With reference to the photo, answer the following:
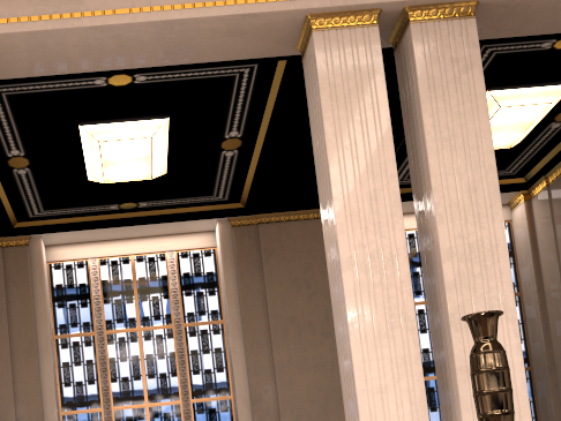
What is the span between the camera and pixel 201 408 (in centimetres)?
1717

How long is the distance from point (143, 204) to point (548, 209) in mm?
6675

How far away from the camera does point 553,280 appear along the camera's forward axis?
1750cm

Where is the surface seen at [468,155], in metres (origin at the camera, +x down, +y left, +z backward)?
(-0.53, -1.92, -11.08)

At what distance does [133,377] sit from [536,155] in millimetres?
7468

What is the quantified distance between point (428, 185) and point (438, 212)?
1.13 ft

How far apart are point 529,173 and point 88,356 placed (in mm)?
8034

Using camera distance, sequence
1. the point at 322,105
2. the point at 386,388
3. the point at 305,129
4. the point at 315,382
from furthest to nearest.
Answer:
the point at 315,382
the point at 305,129
the point at 322,105
the point at 386,388

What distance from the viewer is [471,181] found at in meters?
11.0

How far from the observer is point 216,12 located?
11.0 metres

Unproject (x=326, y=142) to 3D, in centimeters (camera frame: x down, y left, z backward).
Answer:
(-68, -46, -1094)

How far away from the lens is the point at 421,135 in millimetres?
11217

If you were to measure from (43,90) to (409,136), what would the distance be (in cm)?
432

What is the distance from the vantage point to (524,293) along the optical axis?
18.4 metres

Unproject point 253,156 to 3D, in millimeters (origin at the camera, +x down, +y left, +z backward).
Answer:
(-773, 408, -15420)

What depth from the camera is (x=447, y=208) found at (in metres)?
10.9

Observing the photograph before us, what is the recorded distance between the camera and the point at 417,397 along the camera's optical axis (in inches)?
402

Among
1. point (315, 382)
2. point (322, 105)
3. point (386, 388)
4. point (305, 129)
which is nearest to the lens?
point (386, 388)

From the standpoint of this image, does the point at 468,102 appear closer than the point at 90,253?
Yes

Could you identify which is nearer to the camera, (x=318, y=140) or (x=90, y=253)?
(x=318, y=140)

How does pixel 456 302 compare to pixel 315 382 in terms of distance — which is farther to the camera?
pixel 315 382

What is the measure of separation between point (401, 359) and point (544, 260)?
8.20 metres

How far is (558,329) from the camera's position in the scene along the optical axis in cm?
1734
